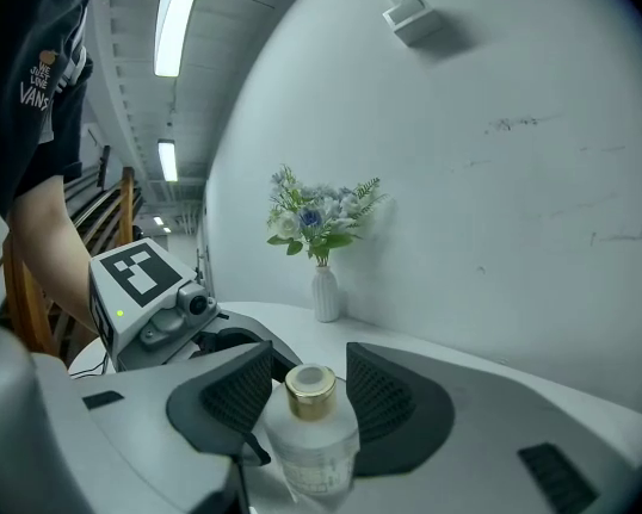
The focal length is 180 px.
Q1. Please report the distance between the lens and the spot at (204, 242).
Options: 245 in | 125 in
A1. 125 in

Q2. Determine whether the spot at (290, 320) or the spot at (283, 123) is closer to the camera.
Options: the spot at (283, 123) | the spot at (290, 320)
A2. the spot at (290, 320)

Q3. How much distance lies between the spot at (283, 123) and the spot at (204, 242), point to point?
Options: 134 in | 61 in
A3. 134 in

Q4. Where along the depth axis is the spot at (374, 134), counting from the camera?
Options: 13 in | 25 in | 50 in
A4. 13 in

Q5. Please determine how far apart the spot at (147, 204) and the spot at (290, 320) are.
Options: 184 in | 95 in
A5. 184 in

Q6. What's the depth to the spot at (147, 204)?
Options: 113 in | 372 in | 205 in
A6. 113 in

Q7. In the actual world, the spot at (259, 142) is how far from the spot at (366, 245)?
Options: 53 in | 87 in | 19 in | 32 in
A7. 32 in

Q8. Which is more close to camera, the spot at (259, 142) or the spot at (366, 245)?
Options: the spot at (366, 245) | the spot at (259, 142)
A8. the spot at (366, 245)

